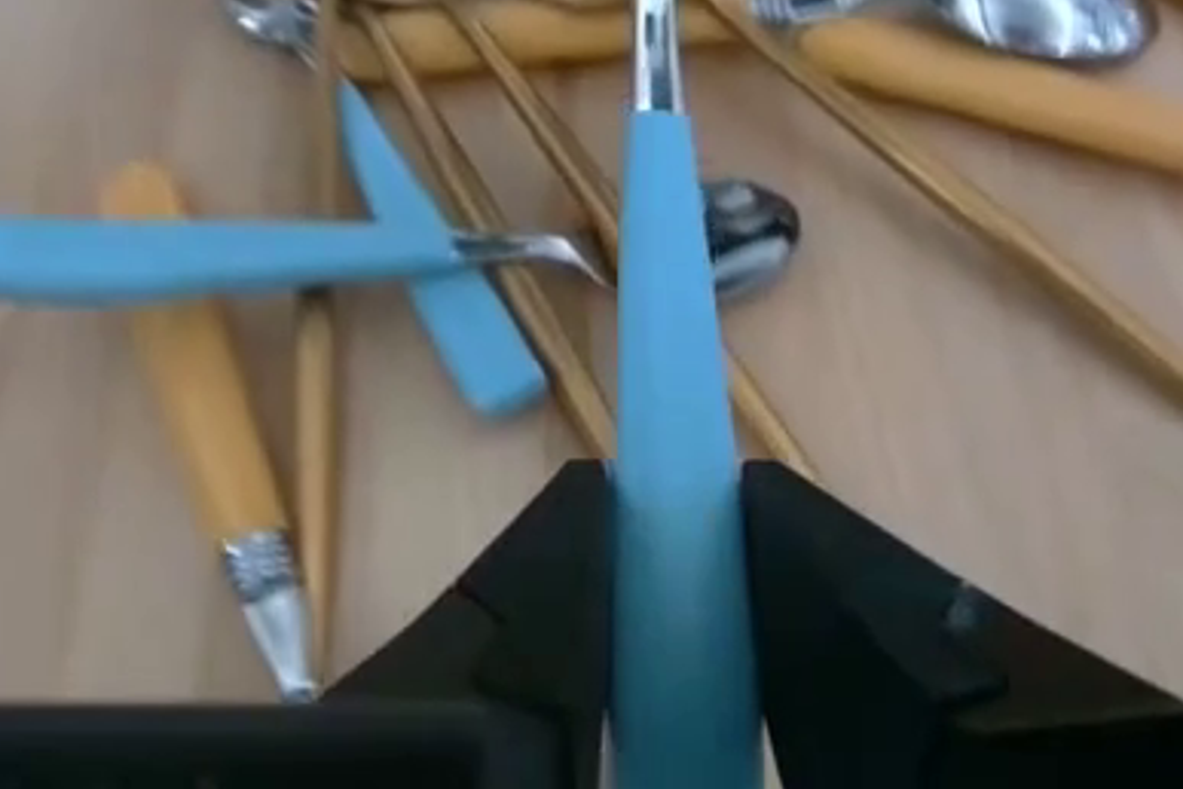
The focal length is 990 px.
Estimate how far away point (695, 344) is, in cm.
10.8
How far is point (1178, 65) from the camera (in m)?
0.221
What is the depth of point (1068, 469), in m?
0.176
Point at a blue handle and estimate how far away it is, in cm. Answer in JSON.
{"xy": [686, 680], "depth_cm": 9.0}
